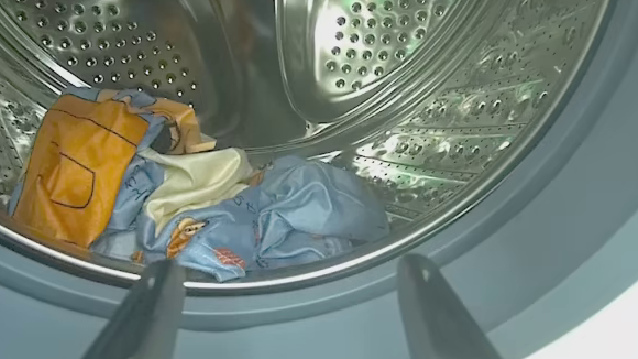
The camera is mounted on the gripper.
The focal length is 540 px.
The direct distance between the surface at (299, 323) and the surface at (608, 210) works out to 13.4 centimeters.
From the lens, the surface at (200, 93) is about 49.3 centimeters away.
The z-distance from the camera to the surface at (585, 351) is 22.3 centimeters.
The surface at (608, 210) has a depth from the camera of 18.0 centimeters.
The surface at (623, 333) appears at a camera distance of 21.7 centimeters.
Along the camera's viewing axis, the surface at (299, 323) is 24.5 centimeters out.
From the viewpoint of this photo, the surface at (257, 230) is 33.6 centimeters away.
